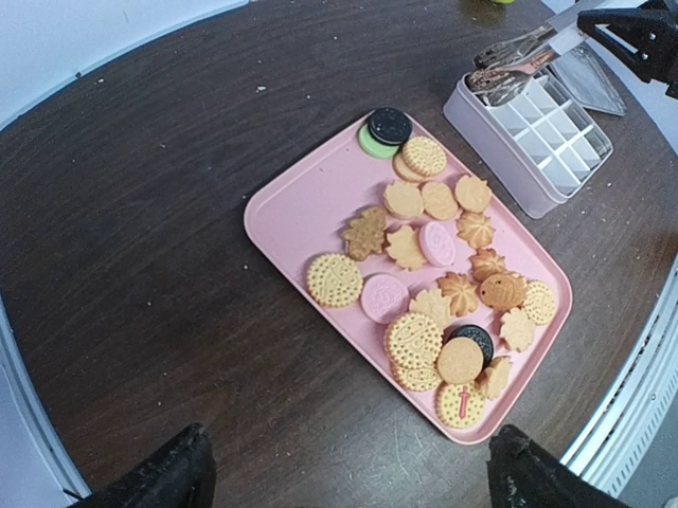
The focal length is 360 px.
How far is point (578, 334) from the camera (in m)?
0.346
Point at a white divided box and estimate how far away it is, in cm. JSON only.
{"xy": [540, 142], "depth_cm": 34.7}
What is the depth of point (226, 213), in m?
0.313
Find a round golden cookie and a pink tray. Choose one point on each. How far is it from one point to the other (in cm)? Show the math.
Round golden cookie: pixel (333, 275), depth ≈ 30.0 cm
Pink tray: pixel (298, 216), depth ≈ 32.1 cm
Difference across the image ≈ 6.3 cm
Depth difference = 32.1 − 30.0 = 2.1 cm
Distance = √(difference across the image² + depth difference²) = √(6.3² + 2.1²) = 6.6 cm
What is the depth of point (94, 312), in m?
0.263
